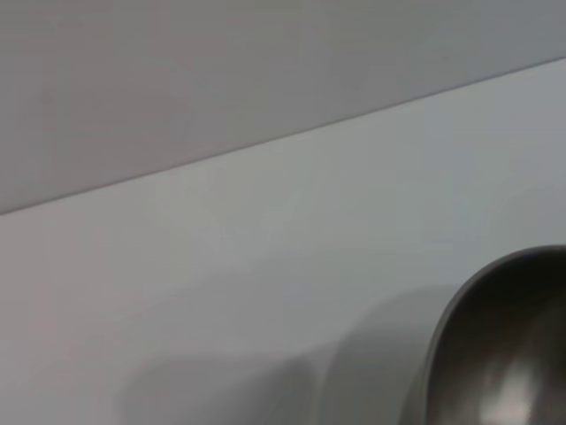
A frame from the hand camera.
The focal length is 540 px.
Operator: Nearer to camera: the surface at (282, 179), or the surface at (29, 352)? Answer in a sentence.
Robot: I'd say the surface at (29, 352).
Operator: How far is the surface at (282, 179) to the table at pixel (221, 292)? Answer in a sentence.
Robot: My estimate is 11.2 centimeters.
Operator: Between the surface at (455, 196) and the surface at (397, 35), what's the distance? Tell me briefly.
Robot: About 13.1 centimeters apart.
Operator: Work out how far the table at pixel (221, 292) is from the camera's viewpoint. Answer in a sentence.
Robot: The table at pixel (221, 292) sits about 35.2 centimeters away.
